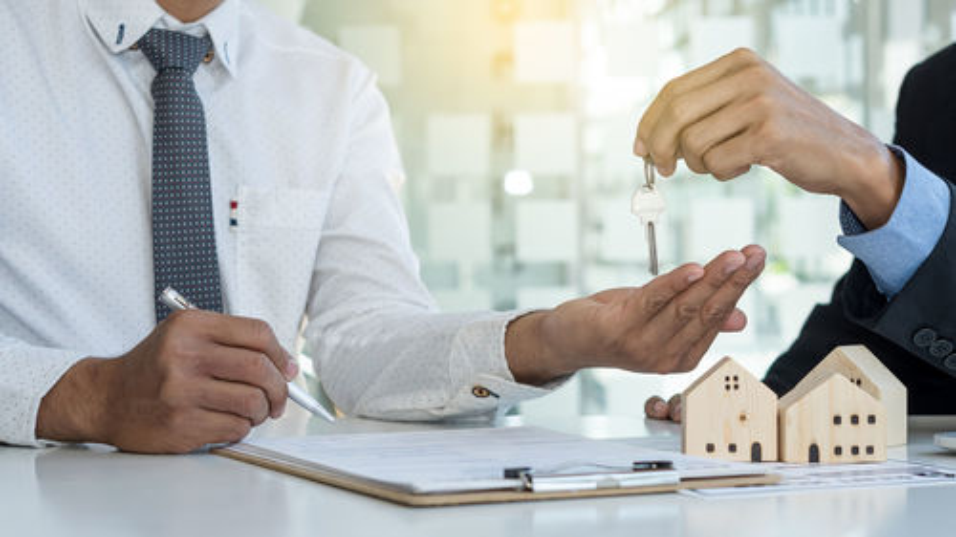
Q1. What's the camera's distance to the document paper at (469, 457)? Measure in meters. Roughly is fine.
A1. 1.04

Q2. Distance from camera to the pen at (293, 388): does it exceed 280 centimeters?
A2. no

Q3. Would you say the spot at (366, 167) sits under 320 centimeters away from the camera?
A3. yes

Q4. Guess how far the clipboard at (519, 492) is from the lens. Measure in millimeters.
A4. 944

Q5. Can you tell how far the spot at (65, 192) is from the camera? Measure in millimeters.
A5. 1476

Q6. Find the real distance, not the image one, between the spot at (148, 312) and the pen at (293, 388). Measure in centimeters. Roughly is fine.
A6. 32

